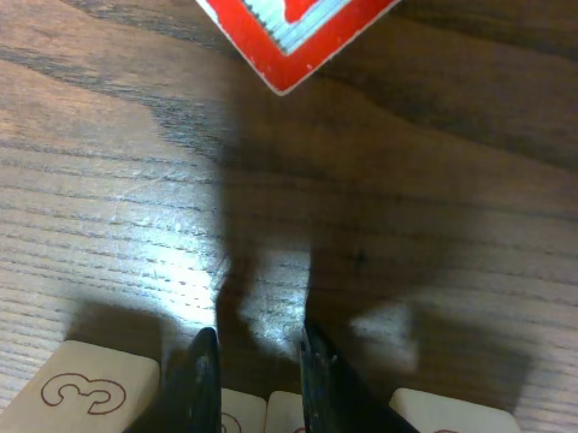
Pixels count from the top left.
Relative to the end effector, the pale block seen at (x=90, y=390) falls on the left.
